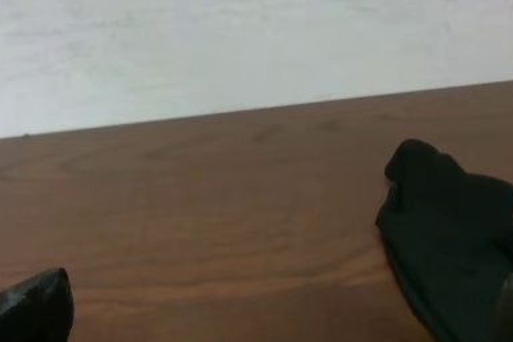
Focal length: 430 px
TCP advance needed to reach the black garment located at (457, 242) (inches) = 7
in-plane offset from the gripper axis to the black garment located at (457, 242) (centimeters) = right by 12 and down by 12
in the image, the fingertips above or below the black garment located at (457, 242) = below
